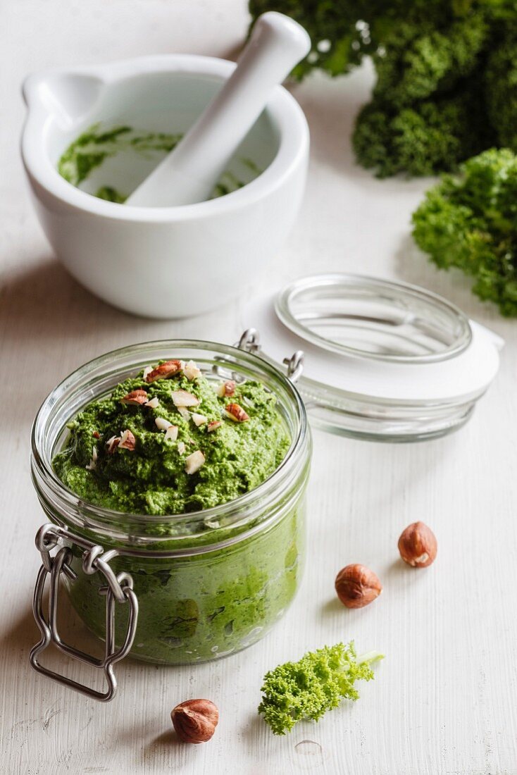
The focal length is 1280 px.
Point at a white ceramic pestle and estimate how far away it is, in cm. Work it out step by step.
Position in the image: (226, 116)
Edges: (158, 206), (296, 22)
Span in the image = sqrt((296 - 158)^2 + (206 - 22)^2) = 230 px
Real span: about 10.8 cm
Depth = focal length * real span / span in the image = 1280 * 10.8 / 230 = 60.1 cm
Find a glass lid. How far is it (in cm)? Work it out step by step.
Position in the image: (375, 355)
Edges: (240, 315), (487, 387)
Span in the image = sqrt((487 - 240)^2 + (387 - 315)^2) = 257 px
Real span: about 11.1 cm
Depth = focal length * real span / span in the image = 1280 * 11.1 / 257 = 55.3 cm
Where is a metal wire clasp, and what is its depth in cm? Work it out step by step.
Position in the image: (113, 596)
Edges: (64, 528), (101, 702)
Span in the image = sqrt((101 - 64)^2 + (702 - 528)^2) = 178 px
Real span: about 6.1 cm
Depth = focal length * real span / span in the image = 1280 * 6.1 / 178 = 43.9 cm
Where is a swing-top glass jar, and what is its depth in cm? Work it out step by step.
Position in the image: (179, 551)
Edges: (108, 697), (210, 343)
Span in the image = sqrt((210 - 108)^2 + (697 - 343)^2) = 368 px
Real span: about 13.2 cm
Depth = focal length * real span / span in the image = 1280 * 13.2 / 368 = 45.9 cm
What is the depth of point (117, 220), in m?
0.557
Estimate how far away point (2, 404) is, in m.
0.585
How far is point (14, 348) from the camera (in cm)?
61.7
